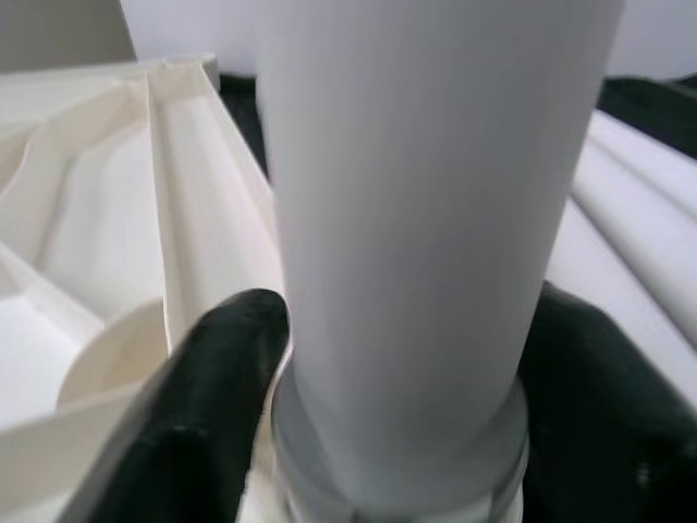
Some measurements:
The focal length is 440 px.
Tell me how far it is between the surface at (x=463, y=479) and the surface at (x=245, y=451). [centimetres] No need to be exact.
I'd say 3 cm.
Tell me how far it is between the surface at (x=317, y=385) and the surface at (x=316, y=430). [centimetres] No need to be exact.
I'd say 1 cm.
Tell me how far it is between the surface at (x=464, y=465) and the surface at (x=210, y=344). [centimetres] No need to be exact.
I'd say 4 cm.
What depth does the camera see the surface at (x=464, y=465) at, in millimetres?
Roughly 62 mm.
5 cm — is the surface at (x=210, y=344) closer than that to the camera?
nope
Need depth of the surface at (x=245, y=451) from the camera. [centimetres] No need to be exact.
The surface at (x=245, y=451) sits about 6 cm away.
